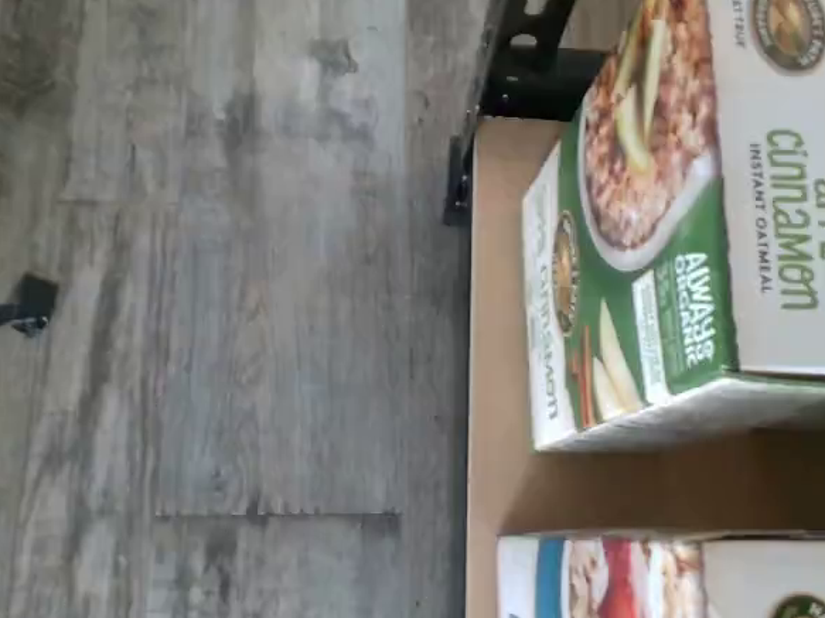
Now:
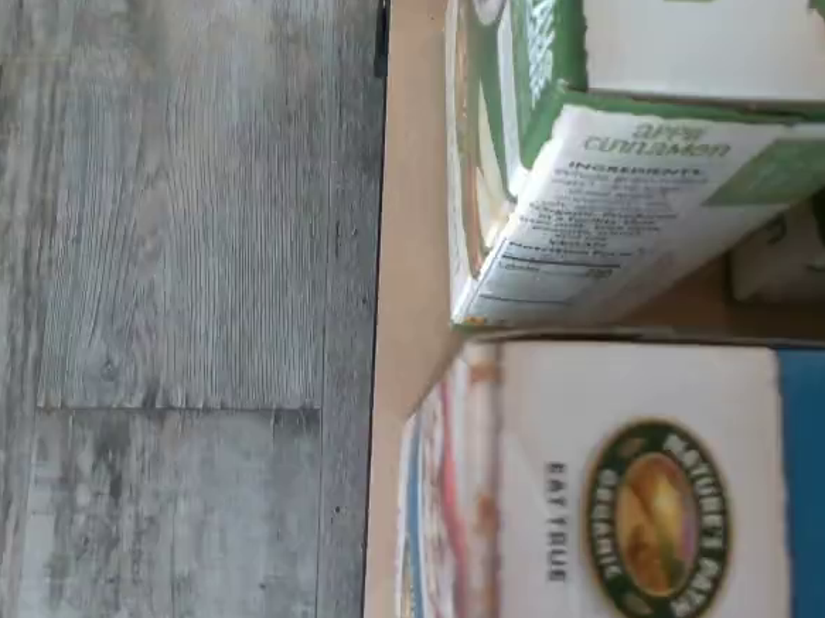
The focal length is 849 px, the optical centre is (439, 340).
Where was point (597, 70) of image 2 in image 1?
[745, 357]
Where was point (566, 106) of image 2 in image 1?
[723, 378]
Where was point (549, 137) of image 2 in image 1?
[699, 386]
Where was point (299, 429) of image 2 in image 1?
[382, 531]
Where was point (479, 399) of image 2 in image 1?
[691, 582]
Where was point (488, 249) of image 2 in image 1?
[605, 421]
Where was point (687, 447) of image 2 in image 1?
[822, 611]
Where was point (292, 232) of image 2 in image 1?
[373, 359]
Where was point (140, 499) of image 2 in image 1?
[246, 597]
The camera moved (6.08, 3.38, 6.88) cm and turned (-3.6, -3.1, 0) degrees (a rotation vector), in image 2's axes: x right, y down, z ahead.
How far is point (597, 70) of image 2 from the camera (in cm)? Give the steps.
Same point in image 1: (745, 357)
Lens distortion: small
Without the rotation = (745, 357) rotated by (3.6, 3.1, 0) degrees = (798, 303)
Disparity in y = 303 - 70 = 233 px
Pixels from centre = 303 - 340 = -37 px
Depth = (focal length * move down - pixels from centre * move ahead) / disparity = (849 * 3.38 - (-37) * 6.88) / 233 = (2869.62 - (-254.56)) / 233 = 3124.18 / 233 = 13.4 cm
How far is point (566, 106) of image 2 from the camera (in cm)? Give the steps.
Same point in image 1: (723, 378)
Lens distortion: small
Without the rotation = (723, 378) rotated by (3.6, 3.1, 0) degrees = (775, 325)
Disparity in y = 325 - 106 = 219 px
Pixels from centre = 325 - 340 = -15 px
Depth = (focal length * move down - pixels from centre * move ahead) / disparity = (849 * 3.38 - (-15) * 6.88) / 219 = (2869.62 - (-103.2)) / 219 = 2972.82 / 219 = 13.6 cm
